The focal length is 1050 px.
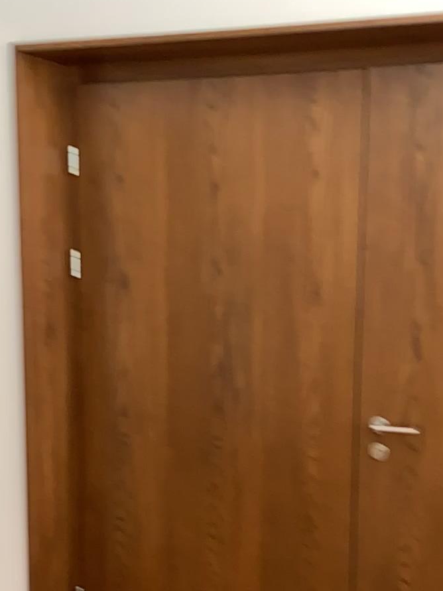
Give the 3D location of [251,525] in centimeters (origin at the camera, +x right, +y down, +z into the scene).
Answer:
(10, 78, 353)

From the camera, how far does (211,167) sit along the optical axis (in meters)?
3.51

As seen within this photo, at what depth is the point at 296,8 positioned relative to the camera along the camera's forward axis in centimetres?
312

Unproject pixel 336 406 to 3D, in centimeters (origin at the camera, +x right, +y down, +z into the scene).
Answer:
(37, 36, 341)

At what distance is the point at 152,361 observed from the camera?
3621 millimetres

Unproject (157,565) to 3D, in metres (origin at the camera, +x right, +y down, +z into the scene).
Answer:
(-0.23, 0.95, 3.66)

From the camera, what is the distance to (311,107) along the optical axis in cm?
338

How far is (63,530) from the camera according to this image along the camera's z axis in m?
3.72

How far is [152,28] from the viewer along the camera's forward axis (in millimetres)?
3258

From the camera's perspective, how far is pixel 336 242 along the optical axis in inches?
133

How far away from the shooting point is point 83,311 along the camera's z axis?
3.70m

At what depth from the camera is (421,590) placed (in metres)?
3.34
